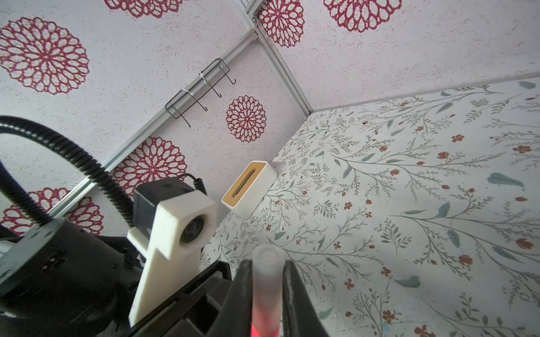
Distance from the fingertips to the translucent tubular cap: 1.5 centimetres.
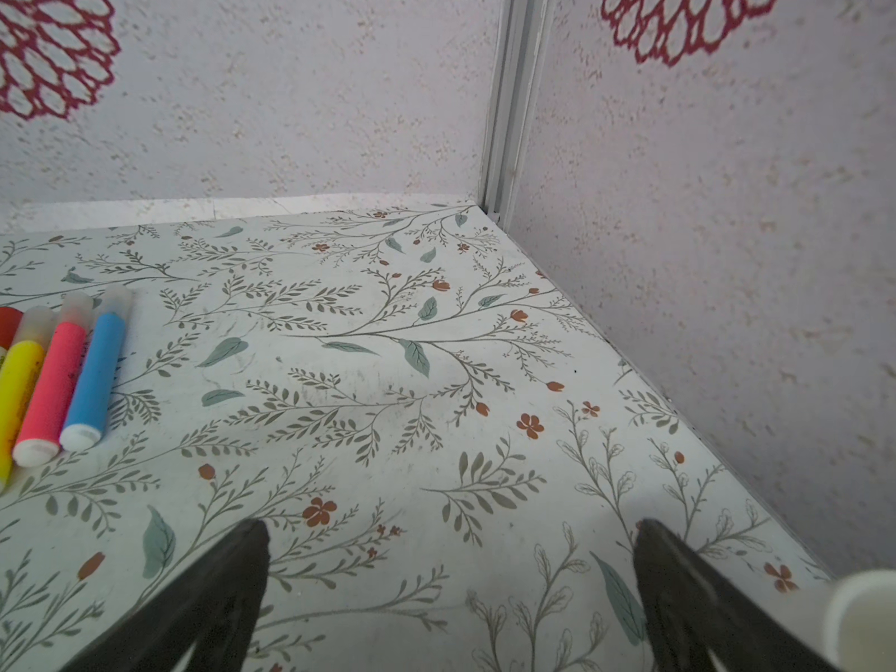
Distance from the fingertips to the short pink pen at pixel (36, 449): 22.1 centimetres.
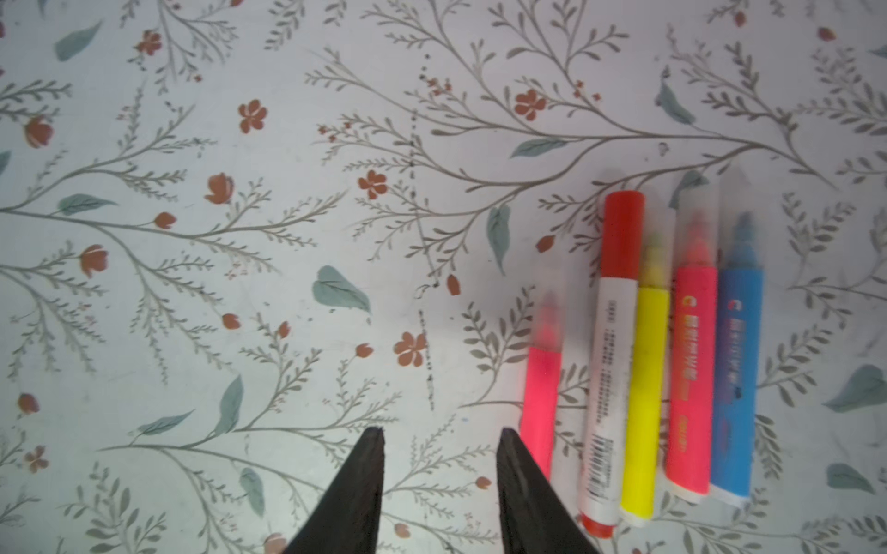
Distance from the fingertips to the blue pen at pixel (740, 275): 15.4 centimetres.
